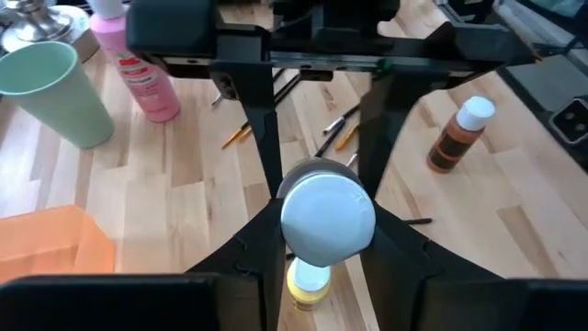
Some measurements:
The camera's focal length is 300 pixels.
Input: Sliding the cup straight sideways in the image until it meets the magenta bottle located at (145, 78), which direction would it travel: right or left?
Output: Right.
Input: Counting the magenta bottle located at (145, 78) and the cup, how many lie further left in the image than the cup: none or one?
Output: None.
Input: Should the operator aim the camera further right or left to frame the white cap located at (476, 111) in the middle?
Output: Right.
